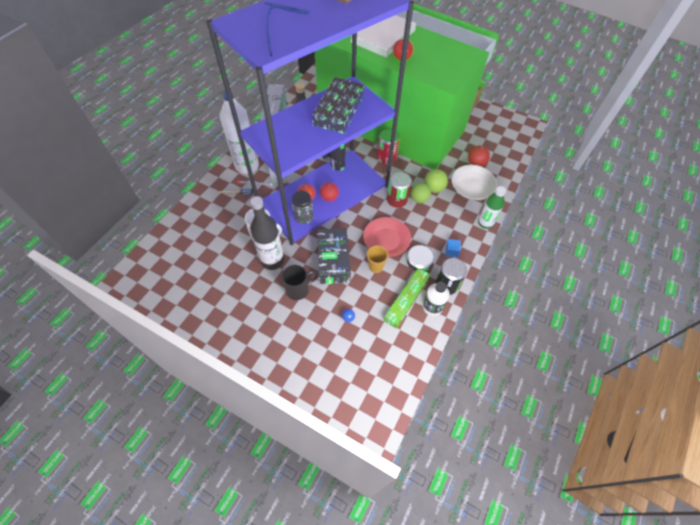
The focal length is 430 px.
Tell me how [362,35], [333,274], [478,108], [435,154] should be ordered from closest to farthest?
[333,274] < [362,35] < [435,154] < [478,108]

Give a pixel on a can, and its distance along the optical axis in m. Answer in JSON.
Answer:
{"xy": [385, 146], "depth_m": 1.530}

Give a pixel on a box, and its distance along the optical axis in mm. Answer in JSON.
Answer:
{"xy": [407, 298], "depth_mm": 1284}

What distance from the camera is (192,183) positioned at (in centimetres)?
251.6

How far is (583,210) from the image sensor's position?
2.455m

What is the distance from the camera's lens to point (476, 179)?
1.569 meters

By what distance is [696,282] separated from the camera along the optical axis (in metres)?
2.223

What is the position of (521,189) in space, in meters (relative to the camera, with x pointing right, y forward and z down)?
(1.013, 2.526, -0.428)

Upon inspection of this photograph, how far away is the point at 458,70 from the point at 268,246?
0.824 m

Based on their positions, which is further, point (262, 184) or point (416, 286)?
point (262, 184)

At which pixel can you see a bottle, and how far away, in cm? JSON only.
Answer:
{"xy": [436, 298], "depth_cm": 121.4}

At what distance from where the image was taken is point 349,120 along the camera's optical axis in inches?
48.43

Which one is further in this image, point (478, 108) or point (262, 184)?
point (478, 108)

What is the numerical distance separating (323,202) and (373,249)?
0.281 metres

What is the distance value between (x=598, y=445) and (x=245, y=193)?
165.0 centimetres

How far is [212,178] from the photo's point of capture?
156.1 cm

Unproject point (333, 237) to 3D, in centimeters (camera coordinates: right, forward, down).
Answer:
(-5.3, 136.1, -7.8)

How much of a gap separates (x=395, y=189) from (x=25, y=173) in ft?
5.115

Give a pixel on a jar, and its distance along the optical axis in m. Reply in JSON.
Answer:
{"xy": [302, 207], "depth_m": 1.360}

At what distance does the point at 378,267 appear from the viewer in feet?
4.357

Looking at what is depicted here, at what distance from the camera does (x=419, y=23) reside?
1.618 meters
